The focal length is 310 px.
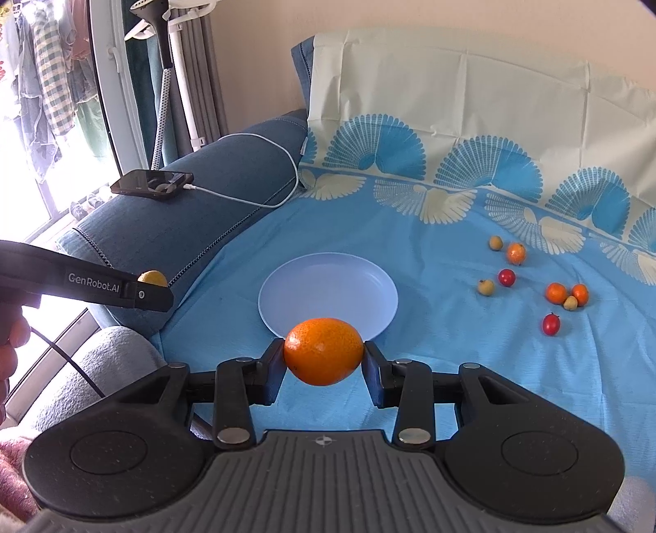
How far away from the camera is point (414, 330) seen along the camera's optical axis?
0.398 metres

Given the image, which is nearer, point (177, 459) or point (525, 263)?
point (177, 459)

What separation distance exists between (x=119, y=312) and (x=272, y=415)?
9.98 inches

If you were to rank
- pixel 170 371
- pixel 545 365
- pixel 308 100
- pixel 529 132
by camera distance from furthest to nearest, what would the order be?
pixel 308 100 > pixel 529 132 > pixel 545 365 > pixel 170 371

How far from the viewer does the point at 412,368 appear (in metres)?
0.092

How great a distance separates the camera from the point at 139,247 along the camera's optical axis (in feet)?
1.256

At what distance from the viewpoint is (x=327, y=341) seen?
0.410 ft

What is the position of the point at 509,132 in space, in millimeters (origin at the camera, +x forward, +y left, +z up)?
(560, -426, 329)

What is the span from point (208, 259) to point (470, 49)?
728 millimetres

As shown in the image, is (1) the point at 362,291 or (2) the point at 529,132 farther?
(2) the point at 529,132

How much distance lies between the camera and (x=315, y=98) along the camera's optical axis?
0.699 meters

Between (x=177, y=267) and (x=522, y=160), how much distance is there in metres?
0.750

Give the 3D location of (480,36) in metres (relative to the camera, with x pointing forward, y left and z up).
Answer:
(0.478, -0.357, 0.550)

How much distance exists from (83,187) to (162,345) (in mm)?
2255

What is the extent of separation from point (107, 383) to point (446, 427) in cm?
37.2

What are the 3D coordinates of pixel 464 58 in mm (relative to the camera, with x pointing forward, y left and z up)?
(519, -318, 497)

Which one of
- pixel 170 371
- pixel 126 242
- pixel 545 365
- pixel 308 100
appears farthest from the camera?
pixel 308 100

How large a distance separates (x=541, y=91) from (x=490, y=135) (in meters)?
0.184

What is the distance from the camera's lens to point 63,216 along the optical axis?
172.8 cm

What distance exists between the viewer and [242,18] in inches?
30.21

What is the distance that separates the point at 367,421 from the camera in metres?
0.303

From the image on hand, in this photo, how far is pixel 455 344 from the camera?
371 millimetres

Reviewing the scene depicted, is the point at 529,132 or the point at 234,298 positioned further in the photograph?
the point at 529,132
